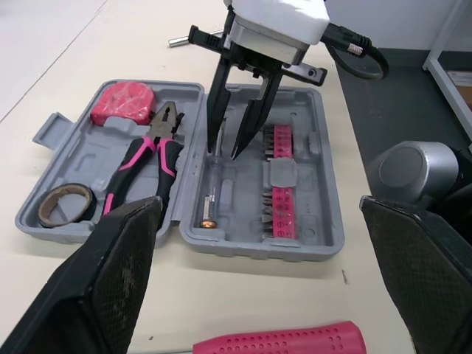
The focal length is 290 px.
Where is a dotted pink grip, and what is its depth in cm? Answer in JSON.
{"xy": [338, 338], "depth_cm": 17.4}
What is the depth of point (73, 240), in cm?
21.6
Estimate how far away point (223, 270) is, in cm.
20.8
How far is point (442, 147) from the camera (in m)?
0.346
